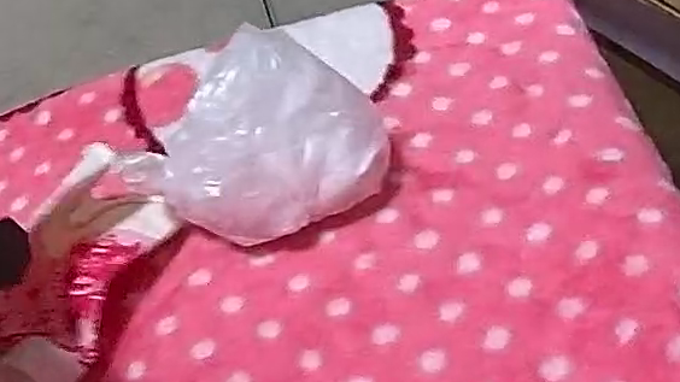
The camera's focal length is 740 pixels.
For the plastic bag at pixel <276, 147>, the width is 59 mm.
